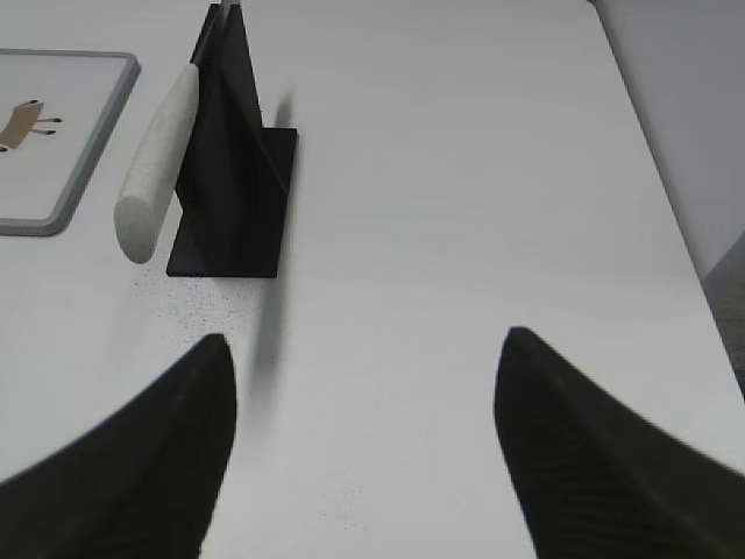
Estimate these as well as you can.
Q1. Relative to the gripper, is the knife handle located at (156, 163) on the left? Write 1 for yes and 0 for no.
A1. 1

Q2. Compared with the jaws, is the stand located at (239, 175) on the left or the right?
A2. Left

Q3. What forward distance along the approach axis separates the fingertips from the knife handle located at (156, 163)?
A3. 16.7 centimeters

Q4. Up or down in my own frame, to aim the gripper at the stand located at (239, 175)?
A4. Down

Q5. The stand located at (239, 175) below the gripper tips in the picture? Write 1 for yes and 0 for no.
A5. 0

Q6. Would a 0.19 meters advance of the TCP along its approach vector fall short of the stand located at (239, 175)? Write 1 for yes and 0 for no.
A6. 1

